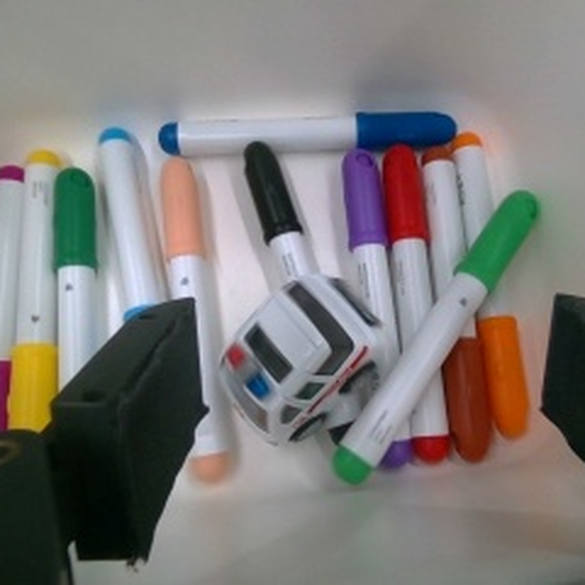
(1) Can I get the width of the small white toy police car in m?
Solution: 0.058 m
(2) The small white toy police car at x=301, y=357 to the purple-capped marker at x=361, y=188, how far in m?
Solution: 0.087 m
